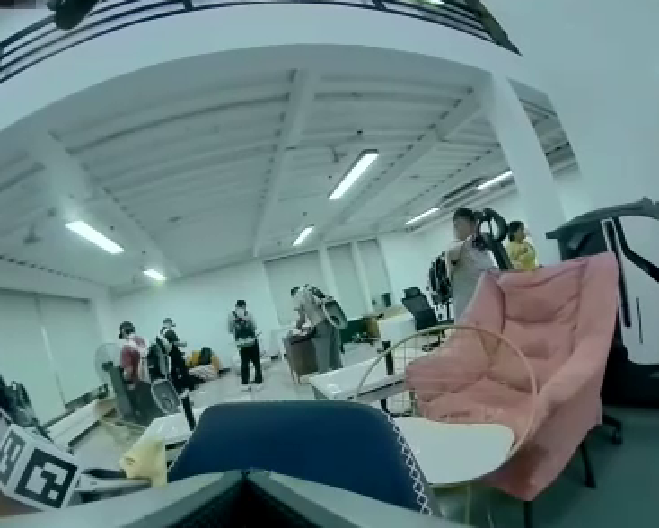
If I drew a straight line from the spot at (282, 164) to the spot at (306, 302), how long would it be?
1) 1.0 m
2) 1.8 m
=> 2)
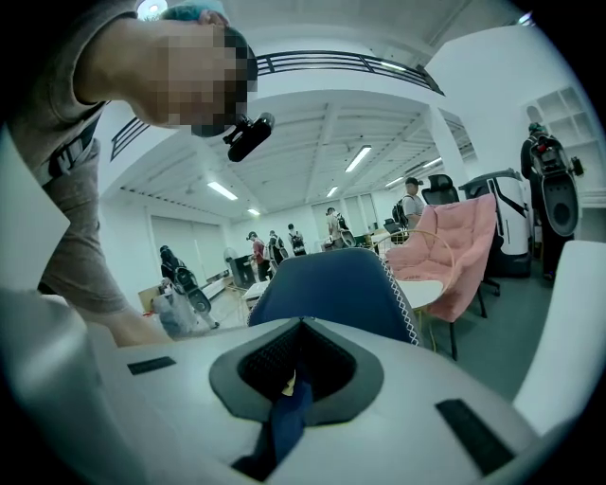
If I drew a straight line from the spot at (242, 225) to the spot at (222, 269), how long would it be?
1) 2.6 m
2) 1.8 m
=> 2)
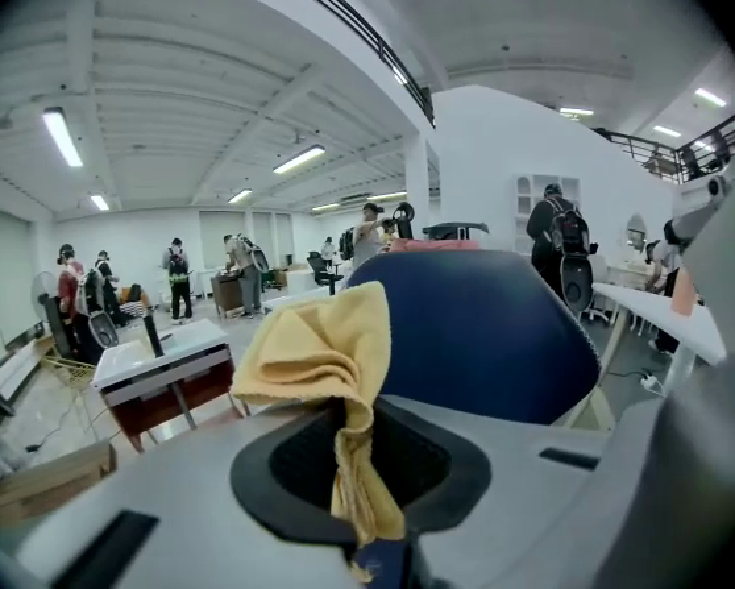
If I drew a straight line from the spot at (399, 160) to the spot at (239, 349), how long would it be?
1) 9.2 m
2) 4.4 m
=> 2)
